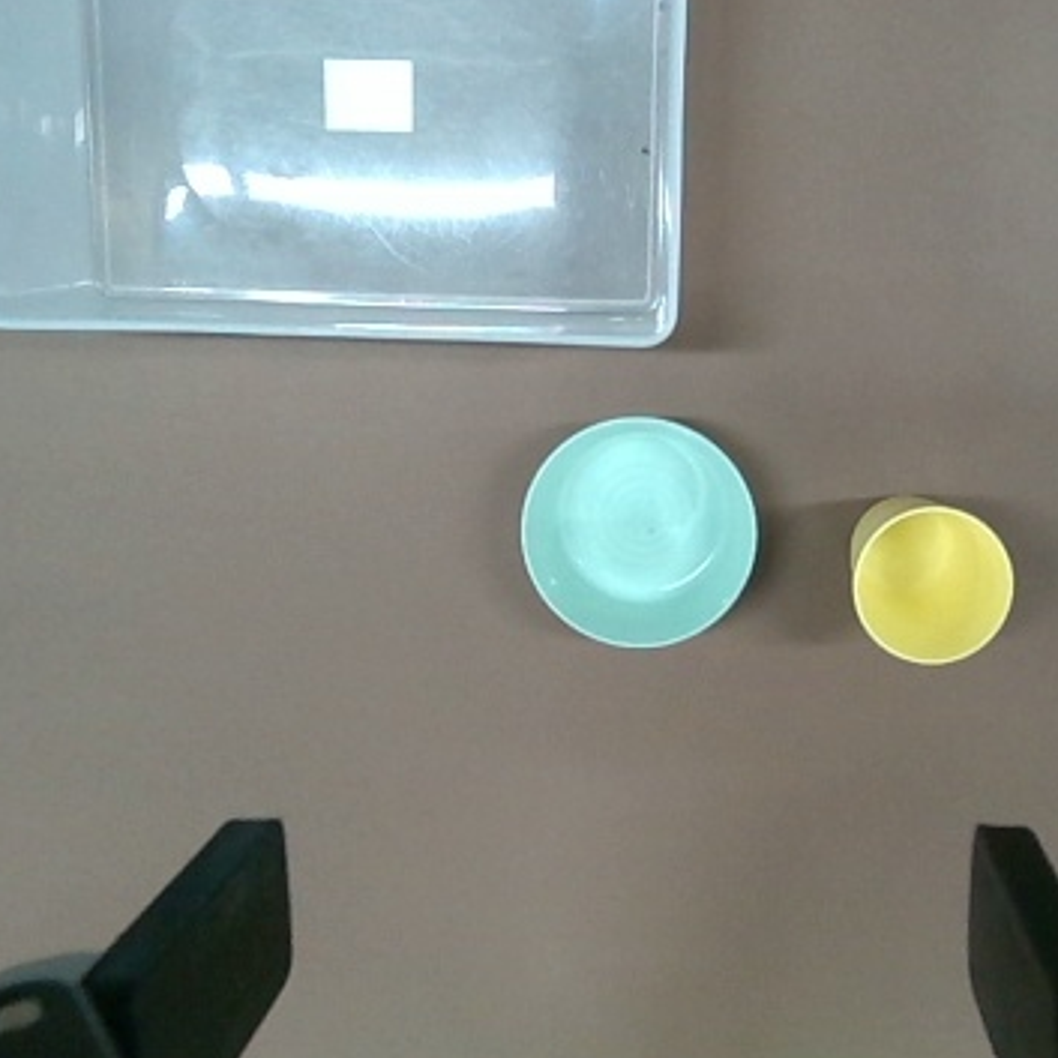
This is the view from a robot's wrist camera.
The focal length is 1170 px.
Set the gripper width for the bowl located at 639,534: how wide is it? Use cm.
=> About 12.6 cm across.
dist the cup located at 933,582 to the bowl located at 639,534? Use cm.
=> Somewhere around 15.8 cm.
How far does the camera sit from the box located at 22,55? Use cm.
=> Roughly 54.1 cm.
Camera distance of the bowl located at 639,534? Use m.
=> The depth is 0.630 m.
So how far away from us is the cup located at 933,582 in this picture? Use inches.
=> The cup located at 933,582 sits about 23.9 in away.
